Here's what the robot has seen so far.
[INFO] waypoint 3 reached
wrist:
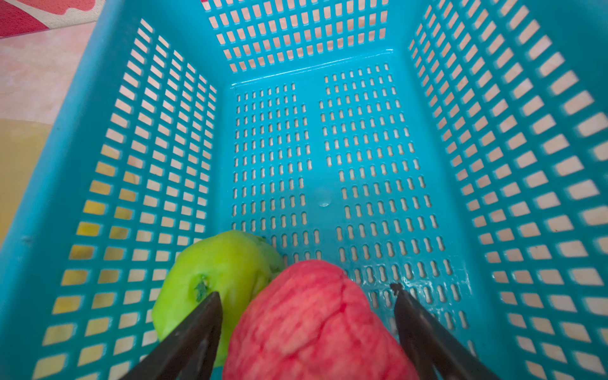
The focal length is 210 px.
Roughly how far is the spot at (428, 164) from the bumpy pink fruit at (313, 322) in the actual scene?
15.4 centimeters
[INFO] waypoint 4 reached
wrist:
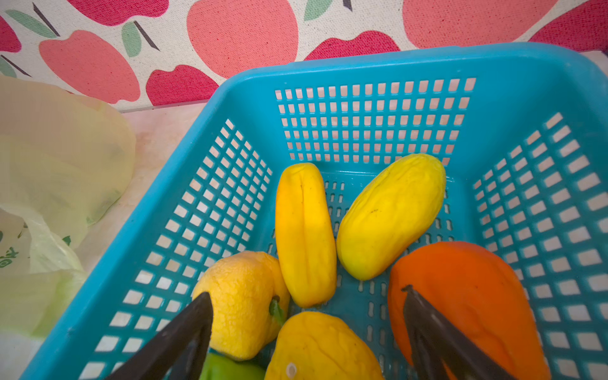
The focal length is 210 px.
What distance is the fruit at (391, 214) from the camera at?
15.0 centimeters
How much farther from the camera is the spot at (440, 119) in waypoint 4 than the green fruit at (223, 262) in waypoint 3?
7.5 centimeters
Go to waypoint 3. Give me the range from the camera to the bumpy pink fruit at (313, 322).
7.5 centimeters
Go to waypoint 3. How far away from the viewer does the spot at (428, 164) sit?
17.6 centimeters
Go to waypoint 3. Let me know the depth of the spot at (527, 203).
11.1 centimeters
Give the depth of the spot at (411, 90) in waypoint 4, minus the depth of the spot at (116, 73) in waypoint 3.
3.6 centimeters
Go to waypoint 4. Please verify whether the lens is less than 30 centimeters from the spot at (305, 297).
Yes
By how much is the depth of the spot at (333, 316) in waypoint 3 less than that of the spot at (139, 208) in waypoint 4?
6.0 centimeters
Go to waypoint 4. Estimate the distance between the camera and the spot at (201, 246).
17.0 centimeters
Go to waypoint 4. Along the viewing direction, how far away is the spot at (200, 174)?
21.2 centimeters
